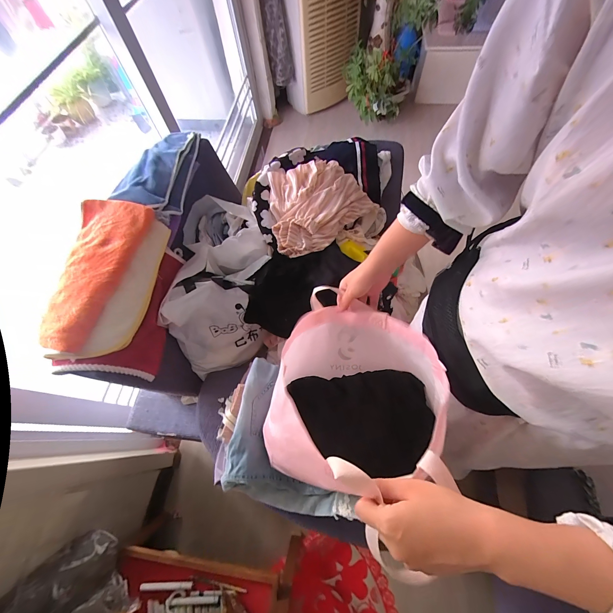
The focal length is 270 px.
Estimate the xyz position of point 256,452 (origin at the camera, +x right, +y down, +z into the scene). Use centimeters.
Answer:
(-9.5, 28.1, 51.9)

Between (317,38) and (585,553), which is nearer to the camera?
(585,553)

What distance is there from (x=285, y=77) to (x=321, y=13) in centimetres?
35.3

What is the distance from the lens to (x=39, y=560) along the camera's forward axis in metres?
0.590

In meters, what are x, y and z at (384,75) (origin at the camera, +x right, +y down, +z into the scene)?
(0.443, -1.310, 1.532)

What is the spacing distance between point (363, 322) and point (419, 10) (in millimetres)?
1862

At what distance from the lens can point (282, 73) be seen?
1643 mm

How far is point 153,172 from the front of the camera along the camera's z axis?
0.701m

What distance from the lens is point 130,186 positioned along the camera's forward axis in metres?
0.668

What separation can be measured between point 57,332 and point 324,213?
63.6 cm

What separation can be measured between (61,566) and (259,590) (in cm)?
47.7

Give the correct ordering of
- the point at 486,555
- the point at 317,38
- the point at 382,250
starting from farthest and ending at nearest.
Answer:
the point at 317,38
the point at 382,250
the point at 486,555

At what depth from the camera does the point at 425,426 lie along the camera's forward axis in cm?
46.9

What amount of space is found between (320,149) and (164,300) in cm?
75.7

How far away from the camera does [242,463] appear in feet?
1.630

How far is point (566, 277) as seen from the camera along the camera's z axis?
0.232 meters

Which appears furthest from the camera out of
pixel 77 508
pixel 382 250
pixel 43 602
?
pixel 77 508

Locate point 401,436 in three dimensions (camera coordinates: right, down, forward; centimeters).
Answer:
(16.3, 22.3, 46.3)

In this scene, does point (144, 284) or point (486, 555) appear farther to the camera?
point (144, 284)

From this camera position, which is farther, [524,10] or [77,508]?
[77,508]

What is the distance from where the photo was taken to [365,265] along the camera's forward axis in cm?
46.0

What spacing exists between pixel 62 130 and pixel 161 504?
2.343 metres

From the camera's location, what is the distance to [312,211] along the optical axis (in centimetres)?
73.7
